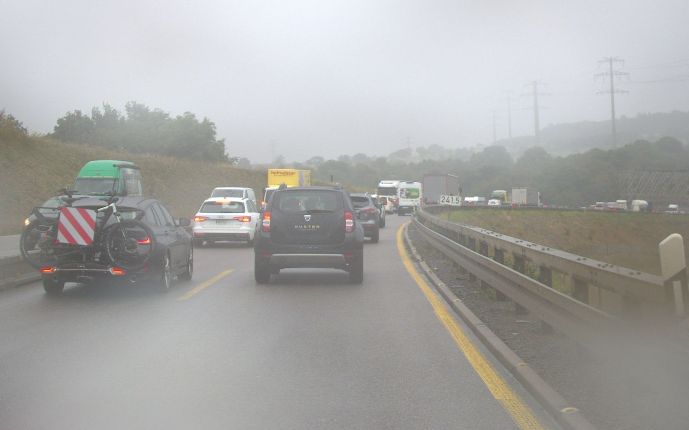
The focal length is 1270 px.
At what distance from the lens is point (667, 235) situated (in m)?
6.70

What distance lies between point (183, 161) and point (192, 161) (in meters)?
0.12

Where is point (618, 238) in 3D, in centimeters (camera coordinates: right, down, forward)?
(144, 13, 669)

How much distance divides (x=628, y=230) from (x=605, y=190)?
0.83 feet

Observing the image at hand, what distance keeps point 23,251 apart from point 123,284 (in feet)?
4.51

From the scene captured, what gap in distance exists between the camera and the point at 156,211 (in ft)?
56.5

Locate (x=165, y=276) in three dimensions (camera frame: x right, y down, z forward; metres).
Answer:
(-2.44, 0.83, 17.27)

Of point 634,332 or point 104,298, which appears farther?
point 104,298

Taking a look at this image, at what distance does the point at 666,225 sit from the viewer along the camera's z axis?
667cm

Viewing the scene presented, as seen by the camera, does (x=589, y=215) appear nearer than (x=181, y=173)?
Yes

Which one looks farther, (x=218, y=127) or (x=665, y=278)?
(x=218, y=127)

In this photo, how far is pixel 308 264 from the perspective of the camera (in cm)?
2018

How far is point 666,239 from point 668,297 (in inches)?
12.5

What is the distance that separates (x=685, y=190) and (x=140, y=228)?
11382 mm

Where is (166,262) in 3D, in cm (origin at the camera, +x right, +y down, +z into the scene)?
(-242, 65, 1718)

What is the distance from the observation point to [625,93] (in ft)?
22.2

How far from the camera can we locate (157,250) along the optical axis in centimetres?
1714

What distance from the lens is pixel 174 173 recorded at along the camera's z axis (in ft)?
56.3

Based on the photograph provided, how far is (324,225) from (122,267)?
408 cm

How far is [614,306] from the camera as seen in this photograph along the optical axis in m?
6.79

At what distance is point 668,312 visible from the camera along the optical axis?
6.66 metres
